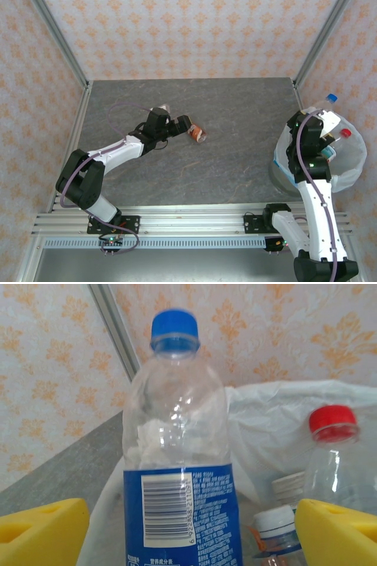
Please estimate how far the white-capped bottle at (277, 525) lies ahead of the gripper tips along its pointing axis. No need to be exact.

Roughly 0.05 metres ahead of the tips.

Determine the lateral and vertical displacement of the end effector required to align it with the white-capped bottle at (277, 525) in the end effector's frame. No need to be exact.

The offset is 0.07 metres right and 0.08 metres down.

